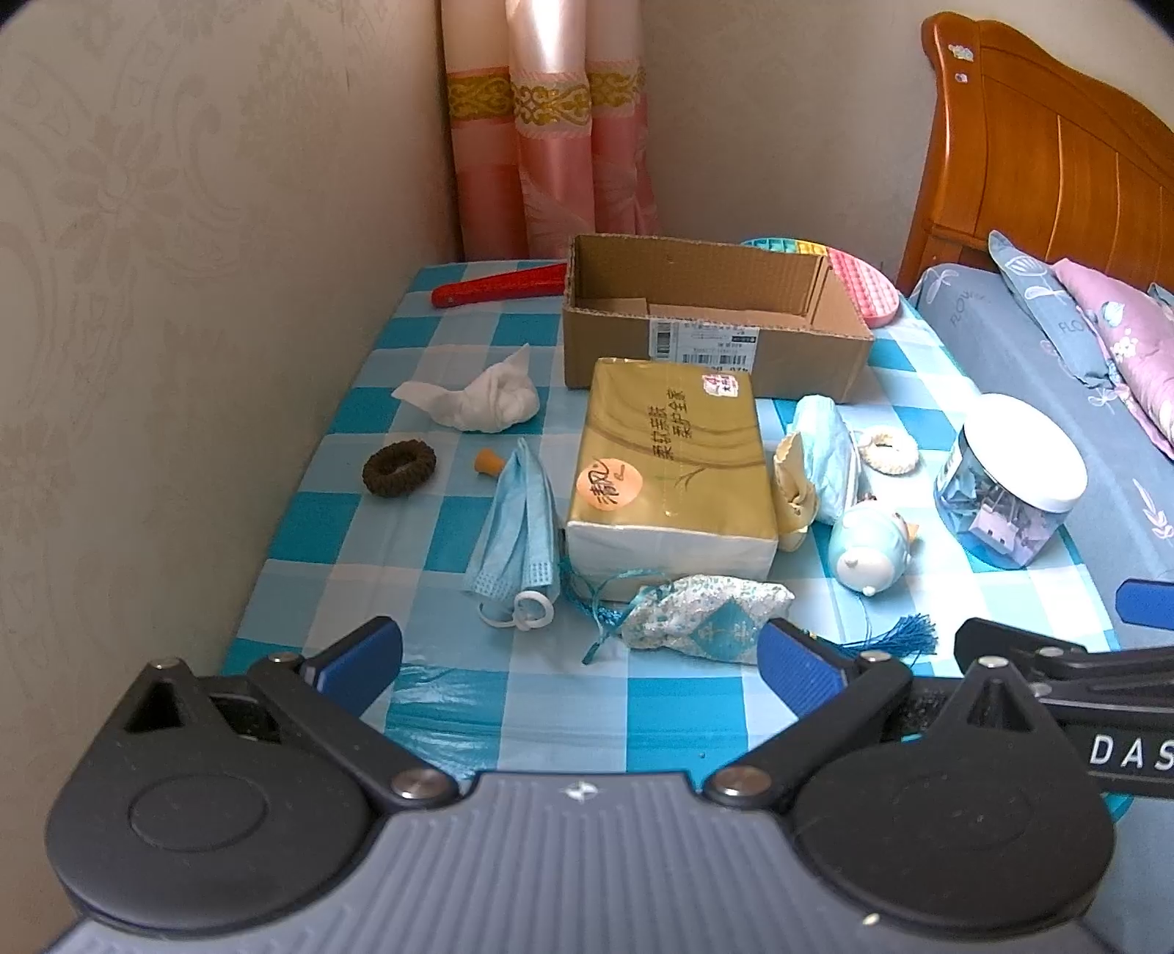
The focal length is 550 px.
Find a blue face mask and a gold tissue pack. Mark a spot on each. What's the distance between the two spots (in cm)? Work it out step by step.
Blue face mask: at (511, 571), depth ~ 23.9 cm
Gold tissue pack: at (670, 494), depth ~ 24.1 cm
Gap across the image ~ 7.8 cm
Depth gap = 24.1 - 23.9 = 0.2 cm
Total distance = sqrt(gap across the image**2 + depth gap**2) = sqrt(7.8**2 + 0.2**2) = 7.8 cm
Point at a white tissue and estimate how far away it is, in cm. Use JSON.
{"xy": [499, 398], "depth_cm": 35.0}
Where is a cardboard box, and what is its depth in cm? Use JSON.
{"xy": [792, 346], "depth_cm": 34.7}
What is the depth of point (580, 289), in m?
0.458
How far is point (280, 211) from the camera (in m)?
0.276
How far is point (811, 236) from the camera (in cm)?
111.7
